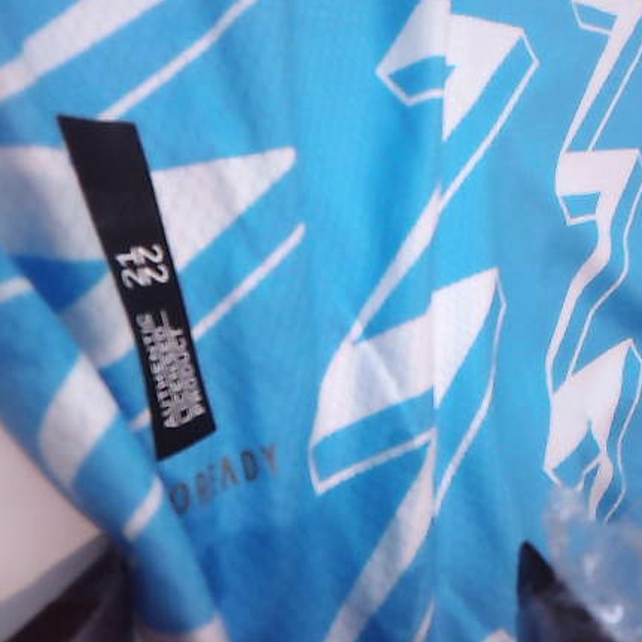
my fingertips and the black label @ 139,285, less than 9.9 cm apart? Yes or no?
yes
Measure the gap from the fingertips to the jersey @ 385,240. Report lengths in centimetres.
6.0 cm
